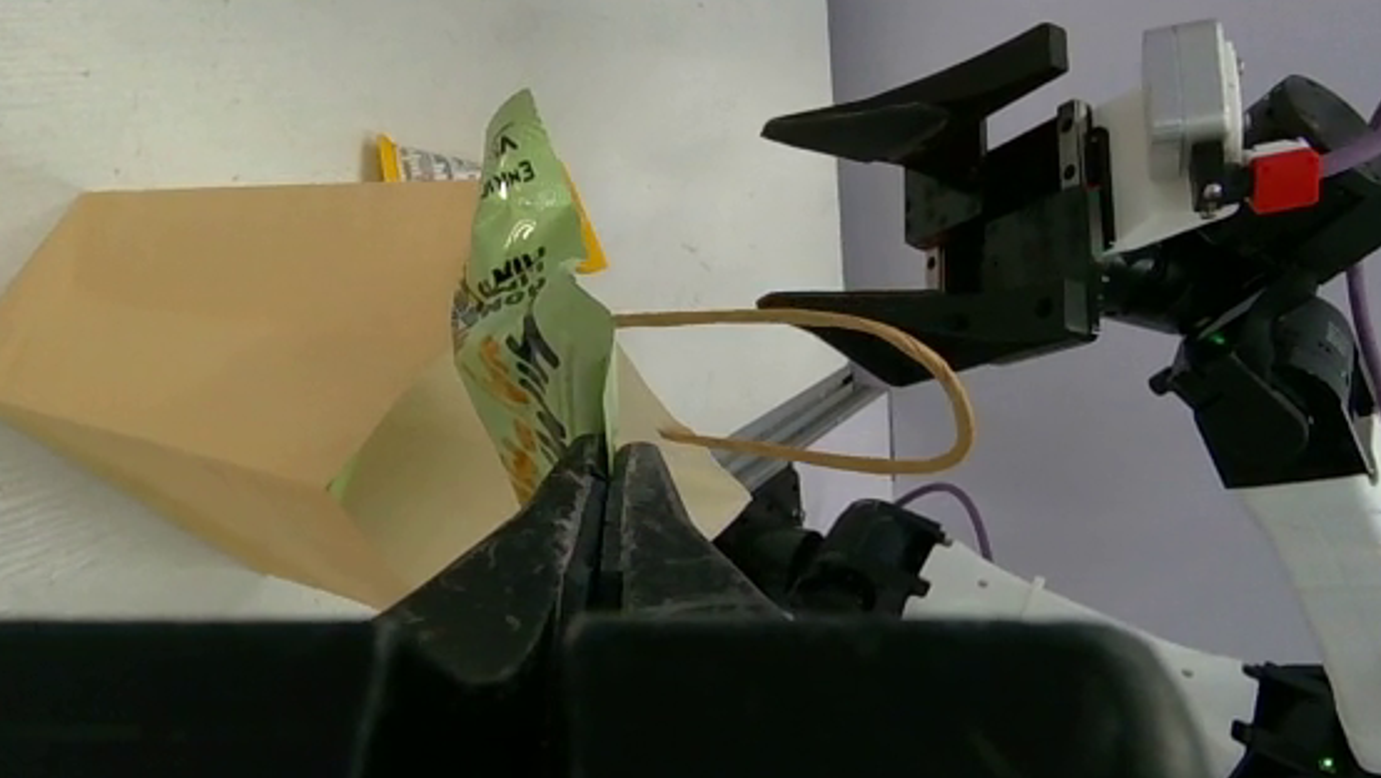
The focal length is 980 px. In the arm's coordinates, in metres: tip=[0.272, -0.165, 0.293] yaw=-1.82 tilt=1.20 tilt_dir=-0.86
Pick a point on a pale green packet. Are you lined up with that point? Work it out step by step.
Pale green packet: at (534, 340)
Spot straight below the gripper: (72, 406)
Offset right in the picture ≈ -0.005 m (as if seen from straight overhead; perspective puts the point's pixel right of the landing spot)
Offset up in the picture ≈ 0.018 m
Picture right, in the arm's axes = (cos(yaw), sin(yaw)) = (cos(-1.82), sin(-1.82)) = (-0.247, -0.969)
Picture up, in the arm's axes = (-sin(yaw), cos(yaw)) = (0.969, -0.247)
Move = offset right * picture right + offset up * picture up = -0.005 * (-0.247, -0.969) + 0.018 * (0.969, -0.247) = (0.019, 0.000) m
Goal = tip + move = (0.272, -0.165) + (0.019, 0.000) = (0.291, -0.165) m
Distance to move = sqrt(0.019^2 + 0.000^2) = 0.019 m
Lined up (within 0.02 m)? 0.019 < 0.02, so yes
